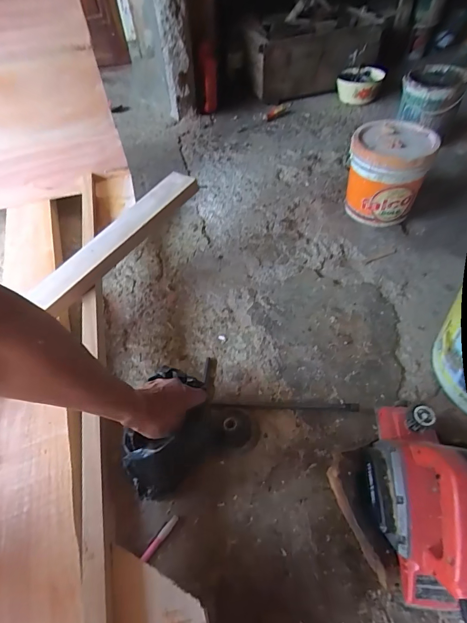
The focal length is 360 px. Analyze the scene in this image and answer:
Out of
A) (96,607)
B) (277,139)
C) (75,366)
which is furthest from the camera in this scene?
(277,139)

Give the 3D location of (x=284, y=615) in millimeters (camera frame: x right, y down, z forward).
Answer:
(67, 401, 480)

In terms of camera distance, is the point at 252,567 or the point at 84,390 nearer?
the point at 84,390

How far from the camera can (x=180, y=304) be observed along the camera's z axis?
0.841 meters

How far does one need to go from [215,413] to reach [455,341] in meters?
0.430

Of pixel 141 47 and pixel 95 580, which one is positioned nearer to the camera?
pixel 95 580

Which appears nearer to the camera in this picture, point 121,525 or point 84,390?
point 84,390

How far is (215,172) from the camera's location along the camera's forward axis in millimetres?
1200

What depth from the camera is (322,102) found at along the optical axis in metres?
1.471

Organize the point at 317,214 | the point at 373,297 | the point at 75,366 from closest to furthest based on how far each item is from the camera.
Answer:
the point at 75,366, the point at 373,297, the point at 317,214

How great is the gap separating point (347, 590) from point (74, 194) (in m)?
1.073

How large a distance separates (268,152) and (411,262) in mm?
641

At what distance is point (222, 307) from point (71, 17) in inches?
26.53

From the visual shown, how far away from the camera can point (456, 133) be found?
1.242m

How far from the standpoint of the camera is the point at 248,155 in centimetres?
125.2

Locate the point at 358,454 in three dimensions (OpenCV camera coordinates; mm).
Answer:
(197, 225, 572)

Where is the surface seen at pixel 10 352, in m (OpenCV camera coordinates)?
(-0.175, 0.032, 0.285)

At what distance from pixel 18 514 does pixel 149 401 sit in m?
0.275

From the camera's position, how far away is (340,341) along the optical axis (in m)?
0.747

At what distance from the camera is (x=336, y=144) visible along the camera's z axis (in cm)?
129.5

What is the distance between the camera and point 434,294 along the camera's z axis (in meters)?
0.812

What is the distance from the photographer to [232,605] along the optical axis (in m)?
0.493

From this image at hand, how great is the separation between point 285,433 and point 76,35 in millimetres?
911
